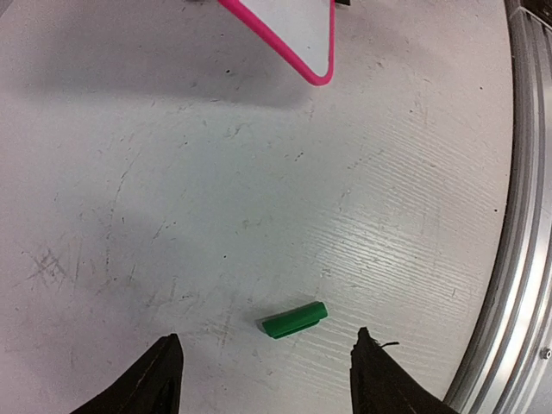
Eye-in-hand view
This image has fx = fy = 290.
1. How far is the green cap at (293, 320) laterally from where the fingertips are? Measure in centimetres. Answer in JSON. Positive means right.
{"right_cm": 1.5}
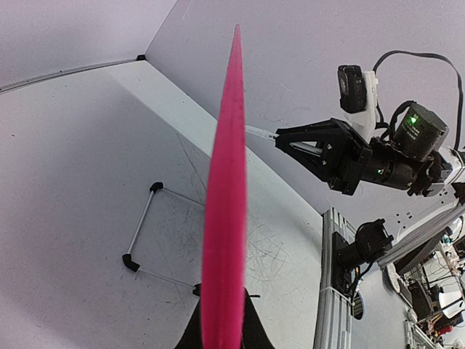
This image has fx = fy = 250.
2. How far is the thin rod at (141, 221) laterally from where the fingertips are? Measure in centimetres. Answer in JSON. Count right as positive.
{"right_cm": -12.2}
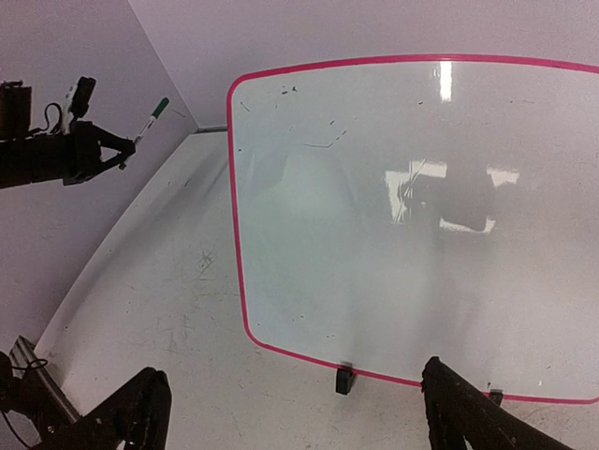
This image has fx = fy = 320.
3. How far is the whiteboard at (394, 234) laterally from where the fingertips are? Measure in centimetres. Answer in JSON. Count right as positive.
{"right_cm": 8.3}
